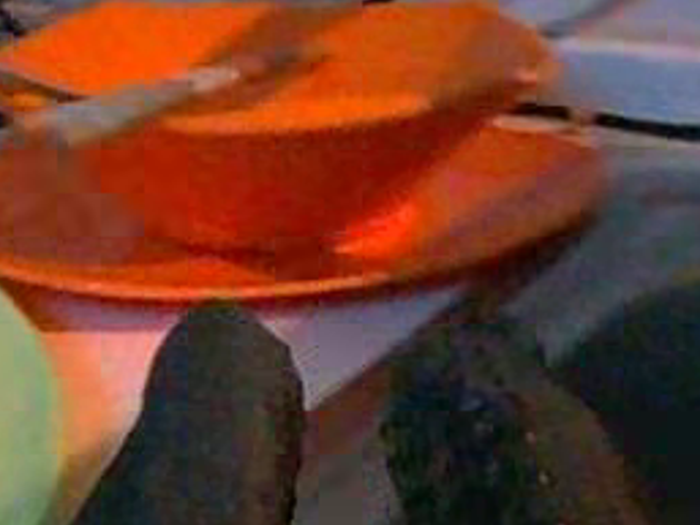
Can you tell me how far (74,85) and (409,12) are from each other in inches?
5.03

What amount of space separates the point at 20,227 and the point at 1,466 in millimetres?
149

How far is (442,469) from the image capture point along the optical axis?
83 millimetres

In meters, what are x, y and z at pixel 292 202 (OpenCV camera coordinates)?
(-0.017, -0.017, 0.308)

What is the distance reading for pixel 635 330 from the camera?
31.9 centimetres

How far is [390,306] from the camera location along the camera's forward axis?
0.308 meters

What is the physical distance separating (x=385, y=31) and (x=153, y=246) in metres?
0.135

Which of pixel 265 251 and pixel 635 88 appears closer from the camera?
pixel 265 251

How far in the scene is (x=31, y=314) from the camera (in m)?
0.299

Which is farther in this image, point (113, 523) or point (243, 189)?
point (243, 189)

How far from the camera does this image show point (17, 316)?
268mm

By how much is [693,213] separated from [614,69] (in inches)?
4.29

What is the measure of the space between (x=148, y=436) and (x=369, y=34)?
0.352 meters

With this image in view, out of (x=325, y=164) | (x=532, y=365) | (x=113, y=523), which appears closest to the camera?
(x=113, y=523)

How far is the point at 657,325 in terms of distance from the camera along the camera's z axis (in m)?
0.326

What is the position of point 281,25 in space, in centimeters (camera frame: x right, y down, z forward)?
(-2.7, -9.2, 42.4)

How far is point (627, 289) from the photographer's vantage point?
0.326 m

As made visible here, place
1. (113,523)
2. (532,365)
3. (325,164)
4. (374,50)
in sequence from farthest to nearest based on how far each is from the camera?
(374,50) → (325,164) → (532,365) → (113,523)

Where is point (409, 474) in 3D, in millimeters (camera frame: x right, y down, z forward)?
(5, 17, 89)

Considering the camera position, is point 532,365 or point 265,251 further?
point 265,251

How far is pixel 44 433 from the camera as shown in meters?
0.221

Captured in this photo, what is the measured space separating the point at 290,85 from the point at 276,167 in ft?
0.404

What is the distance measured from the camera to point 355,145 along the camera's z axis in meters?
0.287
